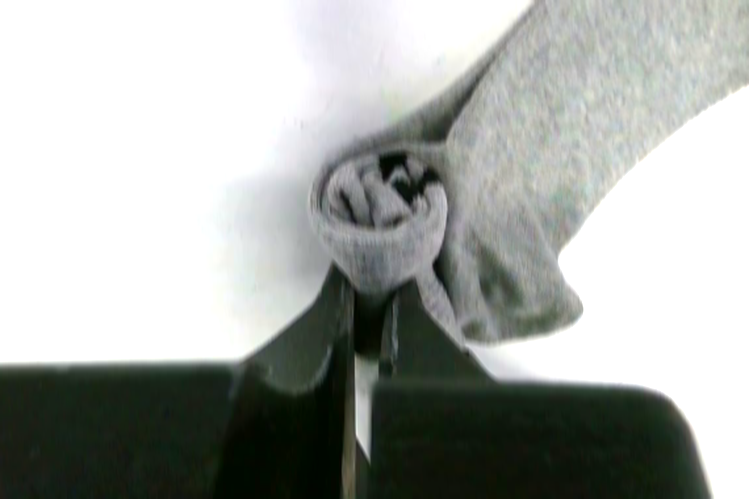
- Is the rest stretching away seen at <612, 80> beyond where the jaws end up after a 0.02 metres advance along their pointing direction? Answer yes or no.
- Yes
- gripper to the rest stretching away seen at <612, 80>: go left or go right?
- Right
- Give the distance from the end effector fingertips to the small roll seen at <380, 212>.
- About 0.02 metres
